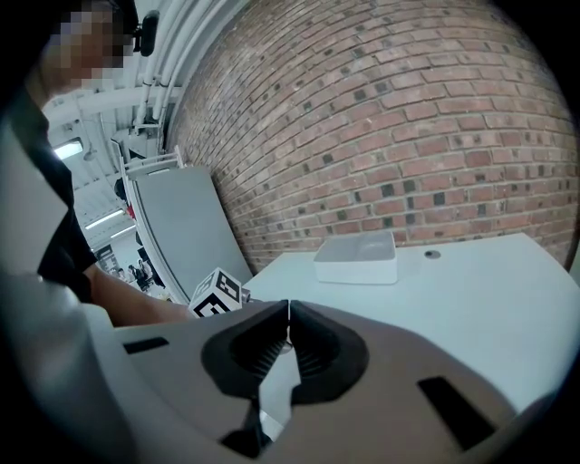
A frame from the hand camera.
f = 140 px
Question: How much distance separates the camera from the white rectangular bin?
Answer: 35.2 cm.

